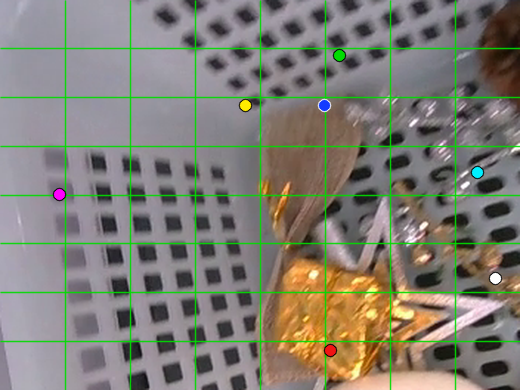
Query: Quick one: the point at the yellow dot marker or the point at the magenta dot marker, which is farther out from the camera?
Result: Probably the point at the yellow dot marker.
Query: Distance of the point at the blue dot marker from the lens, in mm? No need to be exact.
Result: Approximately 230 millimeters.
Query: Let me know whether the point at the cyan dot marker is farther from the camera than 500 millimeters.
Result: No
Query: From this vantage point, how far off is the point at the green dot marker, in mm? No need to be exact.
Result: The point at the green dot marker sits about 217 millimeters away.
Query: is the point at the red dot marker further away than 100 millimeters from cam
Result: Yes
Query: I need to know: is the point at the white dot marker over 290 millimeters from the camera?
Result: No
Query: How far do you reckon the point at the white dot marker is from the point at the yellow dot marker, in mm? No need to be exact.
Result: It comes to 118 millimeters.
